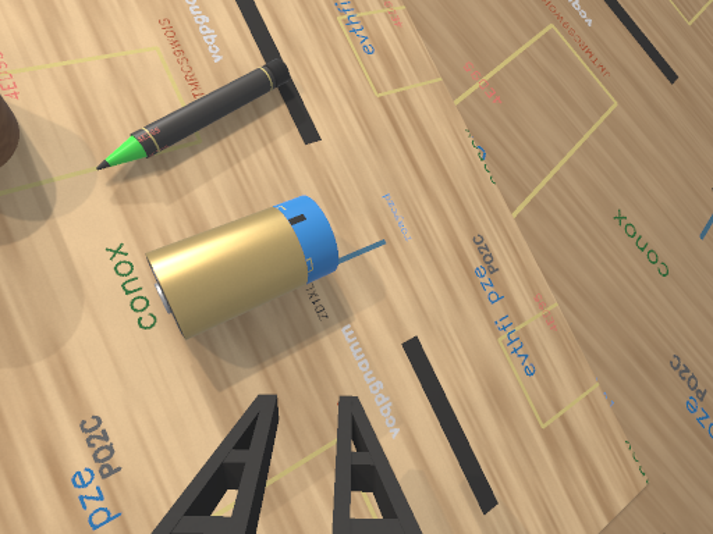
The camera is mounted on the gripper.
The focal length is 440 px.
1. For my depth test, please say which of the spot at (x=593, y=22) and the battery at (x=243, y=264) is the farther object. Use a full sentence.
Out of the spot at (x=593, y=22) and the battery at (x=243, y=264), the one further from the camera is the spot at (x=593, y=22).
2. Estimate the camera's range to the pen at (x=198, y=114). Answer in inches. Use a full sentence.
The pen at (x=198, y=114) has a depth from the camera of 7.0 inches.
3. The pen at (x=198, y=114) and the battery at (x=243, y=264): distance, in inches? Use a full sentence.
The straight-line distance between the pen at (x=198, y=114) and the battery at (x=243, y=264) is 2.9 inches.
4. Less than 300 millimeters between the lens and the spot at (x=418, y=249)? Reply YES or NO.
YES
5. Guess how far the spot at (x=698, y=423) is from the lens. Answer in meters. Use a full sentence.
In camera coordinates, the spot at (x=698, y=423) has a depth of 0.246 meters.
